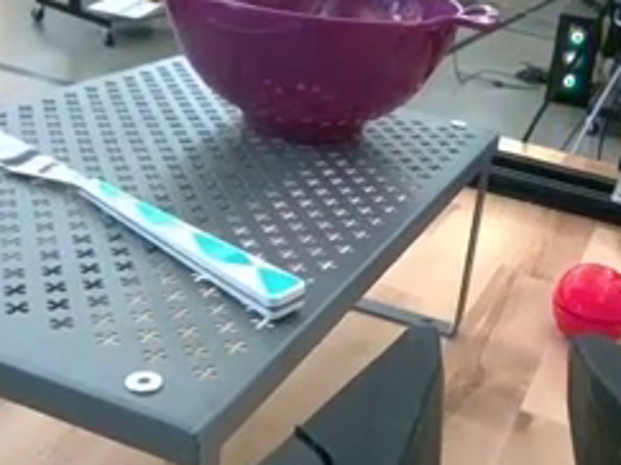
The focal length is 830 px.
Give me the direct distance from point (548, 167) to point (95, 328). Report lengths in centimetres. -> 64 centimetres
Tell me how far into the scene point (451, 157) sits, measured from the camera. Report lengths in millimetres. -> 446 millimetres
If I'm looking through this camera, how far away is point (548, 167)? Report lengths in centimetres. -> 81 centimetres
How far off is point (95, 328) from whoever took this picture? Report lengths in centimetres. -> 26 centimetres
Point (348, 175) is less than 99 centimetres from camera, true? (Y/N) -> Y
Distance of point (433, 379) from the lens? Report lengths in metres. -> 0.09 metres
